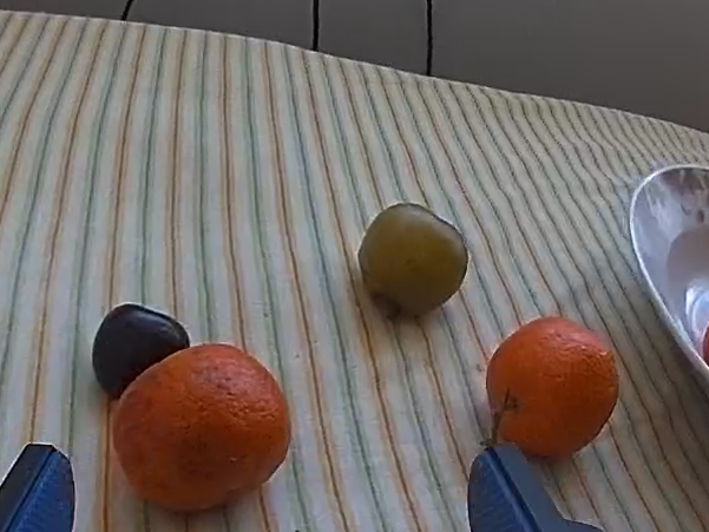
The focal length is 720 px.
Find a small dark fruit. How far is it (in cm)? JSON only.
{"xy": [138, 336], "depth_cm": 17.5}
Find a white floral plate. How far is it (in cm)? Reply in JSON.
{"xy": [688, 219], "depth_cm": 25.9}
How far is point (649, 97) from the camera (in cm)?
53.9
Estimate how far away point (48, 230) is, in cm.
21.5
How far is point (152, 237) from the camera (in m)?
0.223
